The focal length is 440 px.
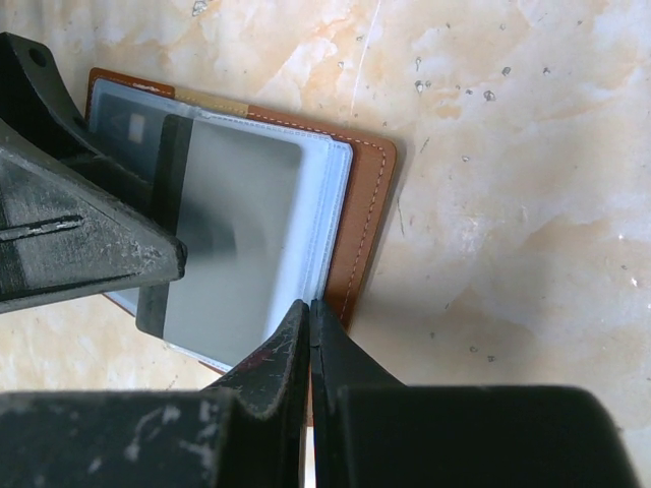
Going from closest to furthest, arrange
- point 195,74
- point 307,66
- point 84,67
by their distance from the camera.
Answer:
point 307,66
point 195,74
point 84,67

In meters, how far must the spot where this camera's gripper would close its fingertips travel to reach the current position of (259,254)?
0.03

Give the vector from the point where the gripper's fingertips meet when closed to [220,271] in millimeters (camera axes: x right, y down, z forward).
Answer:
(-35, -11, 15)

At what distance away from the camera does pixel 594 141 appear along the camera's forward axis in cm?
11.3

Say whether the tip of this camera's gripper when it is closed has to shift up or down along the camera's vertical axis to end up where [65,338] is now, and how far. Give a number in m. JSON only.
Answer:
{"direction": "down", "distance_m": 0.030}

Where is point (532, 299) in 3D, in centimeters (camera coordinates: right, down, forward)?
(5.8, 1.6, 12.2)

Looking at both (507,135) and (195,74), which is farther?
(195,74)

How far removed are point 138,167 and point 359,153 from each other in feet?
0.31

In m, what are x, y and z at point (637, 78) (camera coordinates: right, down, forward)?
(0.077, -0.041, 0.108)

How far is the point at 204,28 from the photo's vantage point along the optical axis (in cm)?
17.5

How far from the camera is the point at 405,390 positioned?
3.4 cm

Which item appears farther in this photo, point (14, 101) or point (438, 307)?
point (14, 101)

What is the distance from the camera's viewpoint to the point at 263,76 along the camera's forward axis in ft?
0.53

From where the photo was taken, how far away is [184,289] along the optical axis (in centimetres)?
17.0

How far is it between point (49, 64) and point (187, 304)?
119 millimetres

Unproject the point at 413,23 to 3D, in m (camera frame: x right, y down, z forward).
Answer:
(0.027, -0.067, 0.134)

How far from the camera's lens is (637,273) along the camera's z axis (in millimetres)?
110

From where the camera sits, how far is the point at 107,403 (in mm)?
33

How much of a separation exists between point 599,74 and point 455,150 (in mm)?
40

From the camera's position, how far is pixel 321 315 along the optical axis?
12.5cm

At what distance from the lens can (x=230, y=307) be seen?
0.16 meters

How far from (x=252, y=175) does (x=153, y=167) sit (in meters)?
0.05

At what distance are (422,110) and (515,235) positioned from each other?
4.6 centimetres

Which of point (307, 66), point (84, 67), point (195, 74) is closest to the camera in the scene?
point (307, 66)

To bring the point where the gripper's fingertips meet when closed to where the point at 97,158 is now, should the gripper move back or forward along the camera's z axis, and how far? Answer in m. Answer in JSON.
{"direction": "forward", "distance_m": 0.019}

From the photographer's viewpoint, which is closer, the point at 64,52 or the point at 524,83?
the point at 524,83
